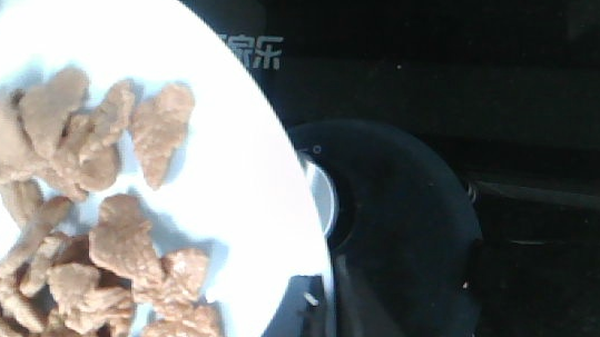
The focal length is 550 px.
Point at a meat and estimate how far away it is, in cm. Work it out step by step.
Location: (159, 122)
Opposite edges: (144, 178), (171, 83)
Apparent span = sqrt((171 - 144)^2 + (178 - 83)^2) = 99 px
Real span: about 2.4 cm
Depth = focal length * real span / apparent span = 550 * 2.4 / 99 = 13.3 cm
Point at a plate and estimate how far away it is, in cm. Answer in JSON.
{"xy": [234, 199], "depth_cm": 12.4}
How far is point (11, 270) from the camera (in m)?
0.141
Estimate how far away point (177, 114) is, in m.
0.125
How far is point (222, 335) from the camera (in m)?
0.127
